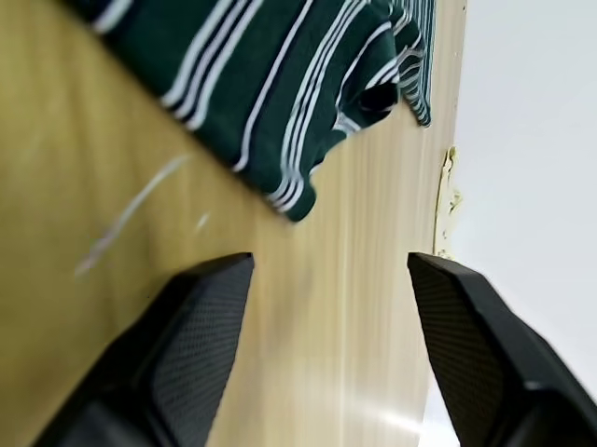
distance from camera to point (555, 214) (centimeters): 54.4
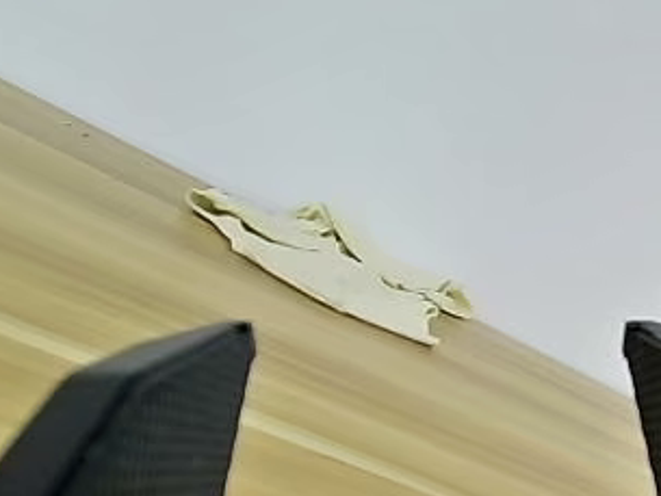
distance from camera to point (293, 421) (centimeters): 31.0
